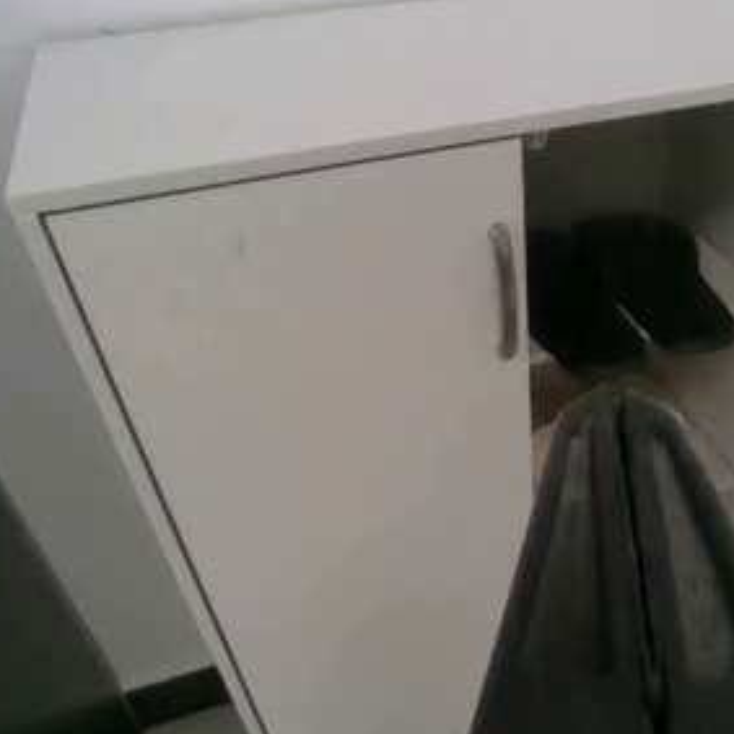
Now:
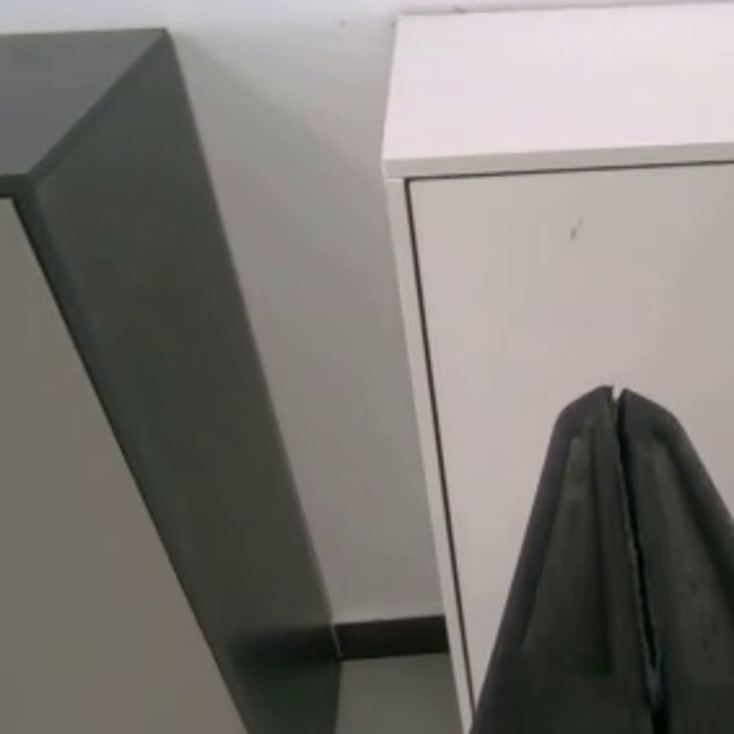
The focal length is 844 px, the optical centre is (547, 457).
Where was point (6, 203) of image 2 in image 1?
out of view
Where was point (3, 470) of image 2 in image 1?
out of view
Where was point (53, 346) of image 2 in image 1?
out of view
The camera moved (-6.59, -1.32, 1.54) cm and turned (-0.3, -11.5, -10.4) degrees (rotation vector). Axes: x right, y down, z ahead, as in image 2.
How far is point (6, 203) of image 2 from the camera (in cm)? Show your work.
In image 1: out of view, so can't triangulate
Depth by eye ≈ 42.3 cm
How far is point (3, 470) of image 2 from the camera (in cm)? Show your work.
In image 1: out of view, so can't triangulate
Depth by eye ≈ 52.4 cm
